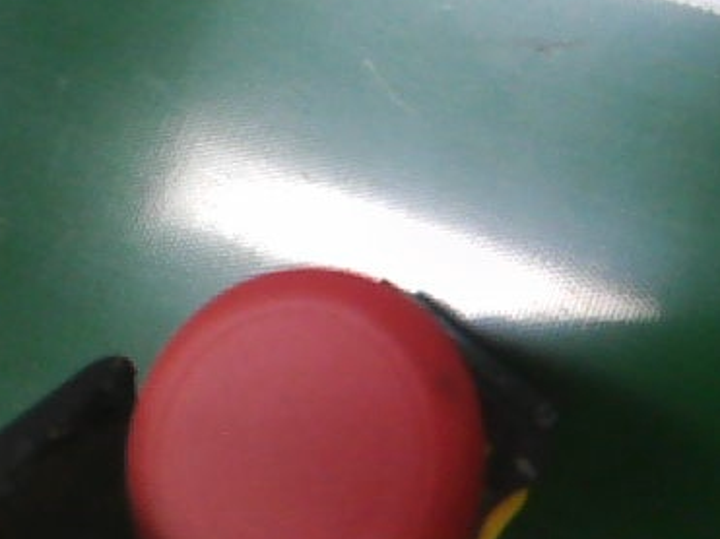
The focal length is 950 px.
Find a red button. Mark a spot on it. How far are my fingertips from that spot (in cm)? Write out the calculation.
Where the fingertips would meet: pixel (484, 426), depth ≈ 11.7 cm
Red button: pixel (307, 448), depth ≈ 8.8 cm
Forward = object depth − fingertip depth = 8.8 − 11.7 = -2.9 cm
Right of the fingertips ≈ -1.7 cm
Down from the fingertips ≈ -0.6 cm
Straight-line distance = √(forward² + right² + down²) = √((-2.9)² + (-1.7)² + (-0.6)²) = 3.4 cm
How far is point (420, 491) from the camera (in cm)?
8.6
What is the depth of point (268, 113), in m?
0.186
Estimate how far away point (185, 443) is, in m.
0.090
